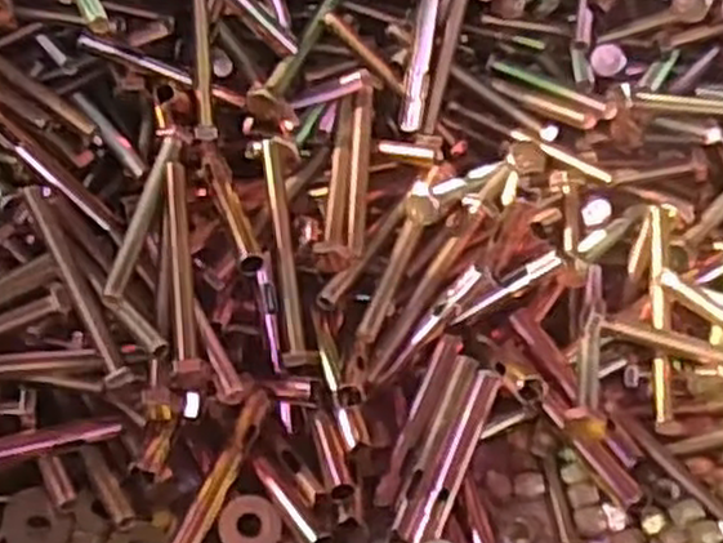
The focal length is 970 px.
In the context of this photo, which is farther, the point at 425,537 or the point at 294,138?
the point at 294,138

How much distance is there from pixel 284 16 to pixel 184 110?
7.0 cm

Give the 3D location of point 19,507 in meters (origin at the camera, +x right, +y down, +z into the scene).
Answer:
(-0.134, 0.093, 0.375)

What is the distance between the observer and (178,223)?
0.413m

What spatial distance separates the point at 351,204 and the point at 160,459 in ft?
0.483

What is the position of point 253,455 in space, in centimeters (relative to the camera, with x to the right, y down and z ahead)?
(-4.6, 7.8, 40.5)

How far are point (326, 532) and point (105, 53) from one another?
0.800 ft

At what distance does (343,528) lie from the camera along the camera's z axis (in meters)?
0.393

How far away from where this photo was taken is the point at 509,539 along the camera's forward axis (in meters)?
0.403

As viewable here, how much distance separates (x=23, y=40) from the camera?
0.471 m

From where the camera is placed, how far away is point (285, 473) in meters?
0.402

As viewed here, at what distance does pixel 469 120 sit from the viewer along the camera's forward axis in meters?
0.532

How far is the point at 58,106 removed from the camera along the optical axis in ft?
1.483

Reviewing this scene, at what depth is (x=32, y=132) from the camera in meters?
0.441

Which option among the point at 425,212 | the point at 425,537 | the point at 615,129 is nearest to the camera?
the point at 425,537

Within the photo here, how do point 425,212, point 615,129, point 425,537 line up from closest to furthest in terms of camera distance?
point 425,537
point 425,212
point 615,129

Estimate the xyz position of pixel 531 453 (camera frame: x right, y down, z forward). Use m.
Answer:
(0.076, 0.081, 0.435)

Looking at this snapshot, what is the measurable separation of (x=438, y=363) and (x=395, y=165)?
0.110m

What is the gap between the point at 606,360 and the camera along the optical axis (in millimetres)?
448

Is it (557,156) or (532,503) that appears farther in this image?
(557,156)

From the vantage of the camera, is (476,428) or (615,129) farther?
(615,129)

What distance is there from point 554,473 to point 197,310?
0.564 feet

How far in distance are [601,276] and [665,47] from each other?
13.5 centimetres
